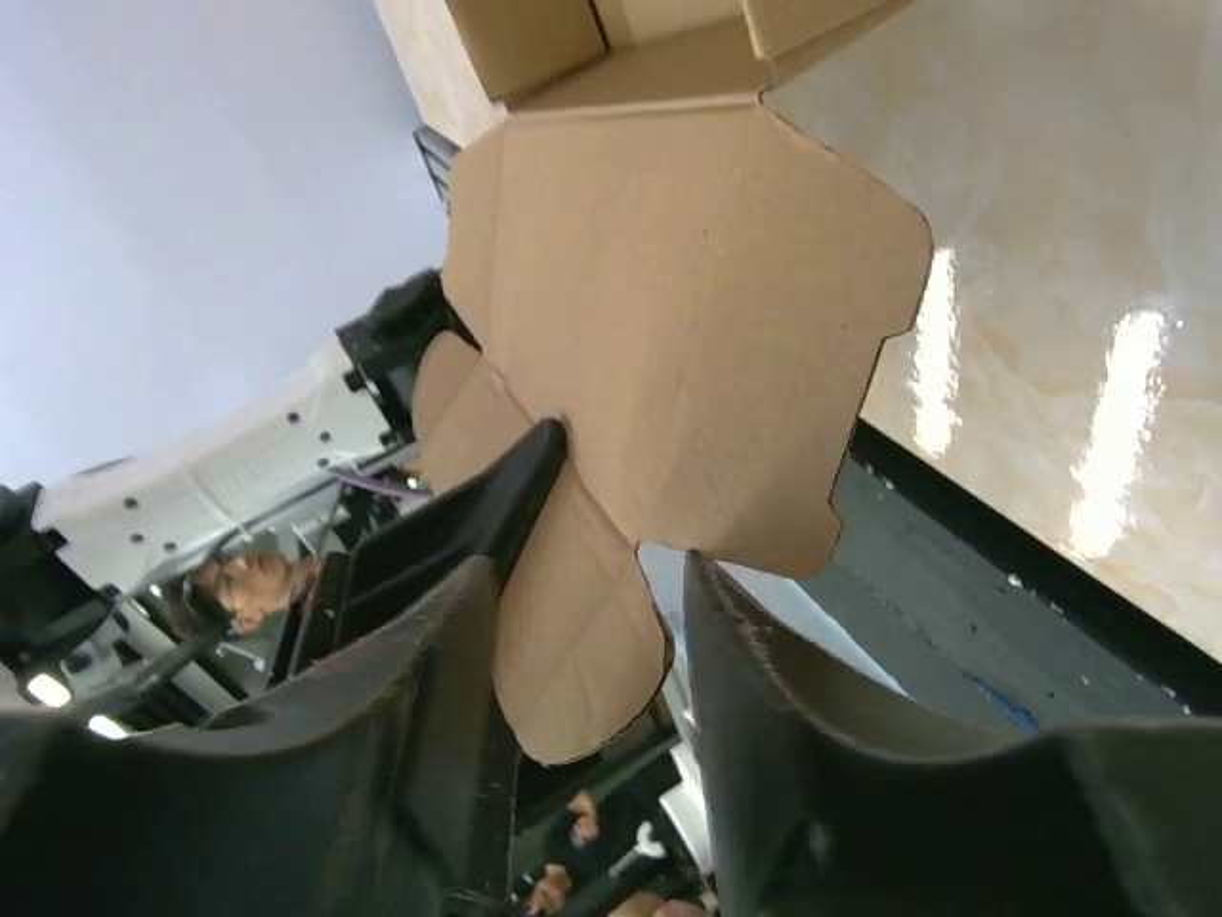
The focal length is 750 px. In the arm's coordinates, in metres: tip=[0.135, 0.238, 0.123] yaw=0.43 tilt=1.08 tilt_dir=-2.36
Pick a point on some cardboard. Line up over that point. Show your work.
Cardboard: at (680, 281)
Spot straight below the gripper: (684, 515)
Offset right in the picture ≈ -0.038 m
Offset up in the picture ≈ 0.020 m
Picture right, in the arm's axes = (cos(yaw), sin(yaw)) = (cos(0.43), sin(0.43)) = (0.909, 0.417)
Picture up, in the arm's axes = (-sin(yaw), cos(yaw)) = (-0.417, 0.909)
Move = offset right × picture right + offset up × picture up = -0.038 × (0.909, 0.417) + 0.020 × (-0.417, 0.909) = (-0.043, 0.002) m
Target = tip + move = (0.135, 0.238) + (-0.043, 0.002) = (0.092, 0.240) m
Distance to move = √((-0.043)² + 0.002²) = 0.043 m
Lined up before moving (within 0.02 m)? 0.043 ≥ 0.02, so no
